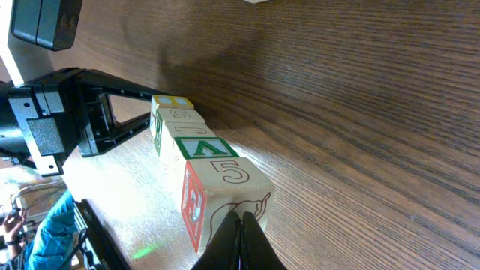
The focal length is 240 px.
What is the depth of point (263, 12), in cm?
15.4
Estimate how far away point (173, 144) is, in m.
0.131
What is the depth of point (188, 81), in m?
0.218
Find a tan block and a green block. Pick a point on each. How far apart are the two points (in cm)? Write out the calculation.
Tan block: pixel (227, 187), depth ≈ 9.4 cm
Green block: pixel (199, 147), depth ≈ 12.6 cm
Offset across the image ≈ 2.1 cm
Depth offset = 12.6 - 9.4 = 3.2 cm
Straight-line distance = sqrt(offset across the image^2 + depth offset^2) = sqrt(2.1^2 + 3.2^2) = 3.8 cm
